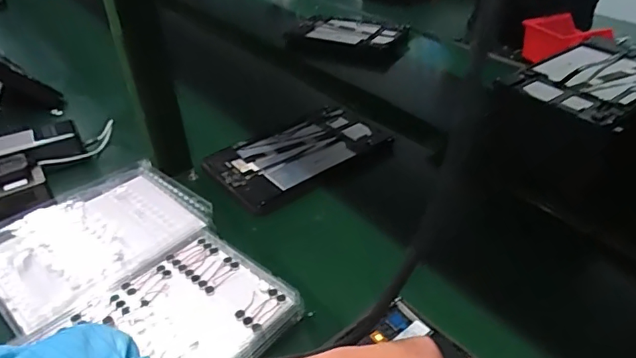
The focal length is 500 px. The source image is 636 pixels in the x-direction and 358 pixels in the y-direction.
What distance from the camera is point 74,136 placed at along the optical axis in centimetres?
72.7

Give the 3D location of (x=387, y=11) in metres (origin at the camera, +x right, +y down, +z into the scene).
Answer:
(0.193, -0.467, 1.364)

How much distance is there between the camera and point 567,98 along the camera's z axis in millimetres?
575

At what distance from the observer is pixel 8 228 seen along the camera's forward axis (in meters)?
0.594

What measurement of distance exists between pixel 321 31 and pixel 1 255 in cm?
81.6

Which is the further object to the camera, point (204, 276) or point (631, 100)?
point (631, 100)

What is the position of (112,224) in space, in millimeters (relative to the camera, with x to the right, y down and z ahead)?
(-238, 52, 587)

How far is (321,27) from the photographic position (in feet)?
3.805

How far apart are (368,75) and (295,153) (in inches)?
19.72

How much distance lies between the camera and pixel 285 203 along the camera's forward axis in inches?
25.25

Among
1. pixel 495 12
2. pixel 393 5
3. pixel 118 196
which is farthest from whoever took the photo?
pixel 393 5

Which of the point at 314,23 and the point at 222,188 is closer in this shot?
the point at 222,188

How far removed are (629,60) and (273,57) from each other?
0.761m

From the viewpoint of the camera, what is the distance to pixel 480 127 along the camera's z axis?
2.121 feet

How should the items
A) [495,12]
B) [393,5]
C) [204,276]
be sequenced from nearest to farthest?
[204,276]
[495,12]
[393,5]

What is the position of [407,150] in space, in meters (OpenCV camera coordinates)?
(0.135, -0.043, 0.741)

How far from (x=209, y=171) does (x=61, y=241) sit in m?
0.203

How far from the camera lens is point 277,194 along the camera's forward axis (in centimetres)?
64.7

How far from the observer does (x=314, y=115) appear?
2.721ft

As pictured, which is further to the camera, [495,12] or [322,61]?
[322,61]

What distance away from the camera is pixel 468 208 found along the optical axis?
0.630 m

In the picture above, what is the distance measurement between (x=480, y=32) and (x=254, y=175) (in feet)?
2.134

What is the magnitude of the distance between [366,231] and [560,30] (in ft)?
2.016
